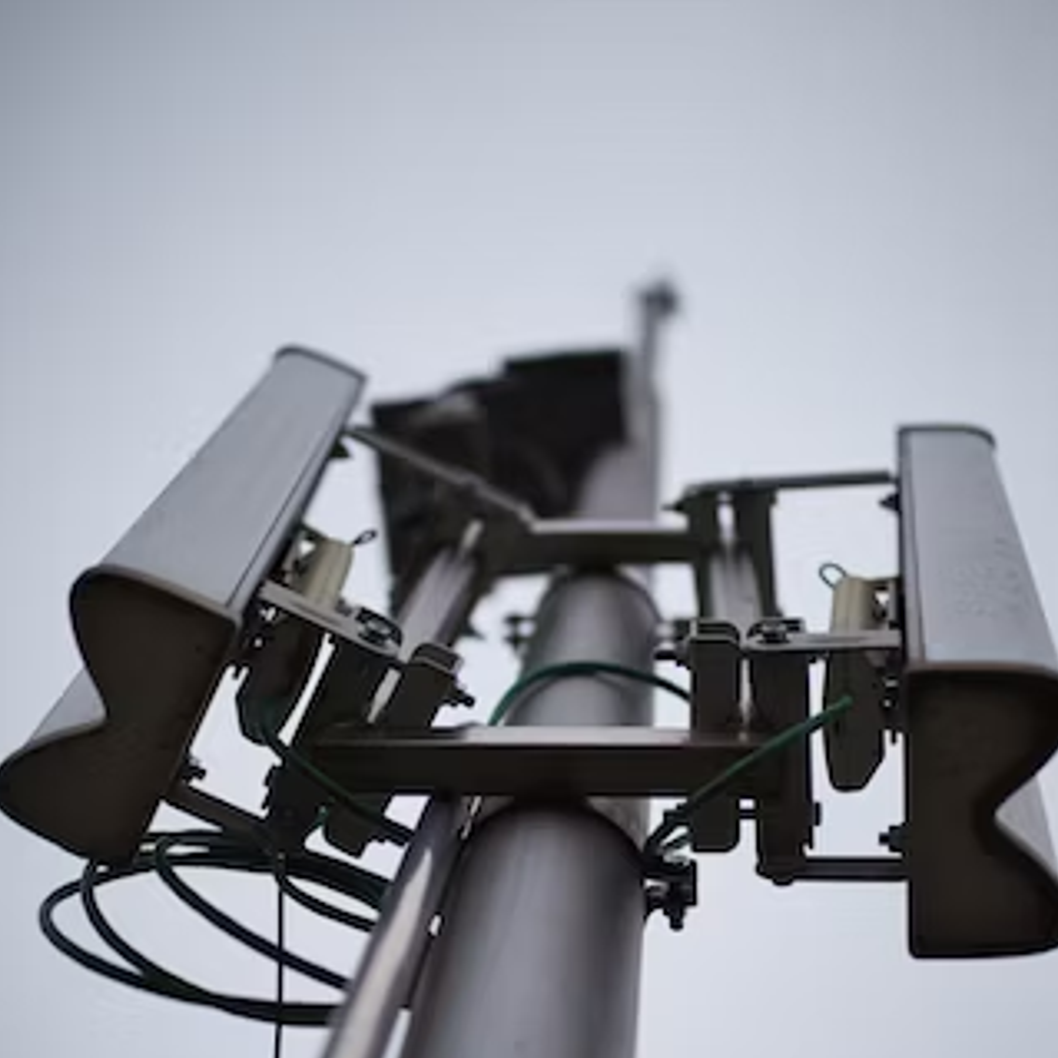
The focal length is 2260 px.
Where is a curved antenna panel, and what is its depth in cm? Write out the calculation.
Pixel: (973, 711)
Endpoints: (953, 426), (993, 950)
Size in pixels = sqrt((993 - 953)^2 + (950 - 426)^2) = 526 px
Actual size: about 49.4 cm
Distance = focal length * actual size / size in pixels = 2260 * 49.4 / 526 = 212.3 cm
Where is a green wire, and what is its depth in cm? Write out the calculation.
Pixel: (578, 671)
Endpoints: (502, 694), (681, 684)
Size in pixels = sqrt((681 - 502)^2 + (694 - 684)^2) = 179 px
Actual size: about 19.6 cm
Distance = focal length * actual size / size in pixels = 2260 * 19.6 / 179 = 247.5 cm
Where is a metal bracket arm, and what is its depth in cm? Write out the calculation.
Pixel: (535, 761)
Endpoints: (310, 757), (777, 761)
Size in pixels = sqrt((777 - 310)^2 + (761 - 757)^2) = 467 px
Actual size: about 45.2 cm
Distance = focal length * actual size / size in pixels = 2260 * 45.2 / 467 = 218.7 cm
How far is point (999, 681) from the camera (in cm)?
200.8
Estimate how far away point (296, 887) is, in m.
2.379
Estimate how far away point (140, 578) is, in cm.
206.0
